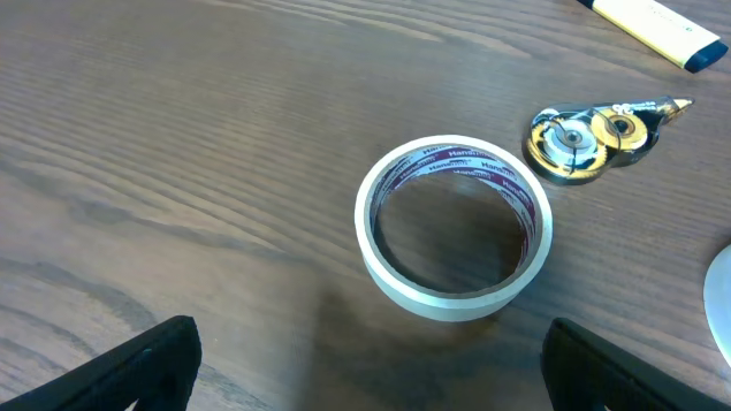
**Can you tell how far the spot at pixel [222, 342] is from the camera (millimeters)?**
179 millimeters

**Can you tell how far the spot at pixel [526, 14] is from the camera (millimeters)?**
271 millimeters

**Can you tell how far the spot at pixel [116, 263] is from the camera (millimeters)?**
204 millimeters

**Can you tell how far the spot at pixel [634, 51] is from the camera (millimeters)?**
244 millimeters

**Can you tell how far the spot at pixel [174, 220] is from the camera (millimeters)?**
214 millimeters

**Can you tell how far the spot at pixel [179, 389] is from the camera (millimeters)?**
87 millimeters

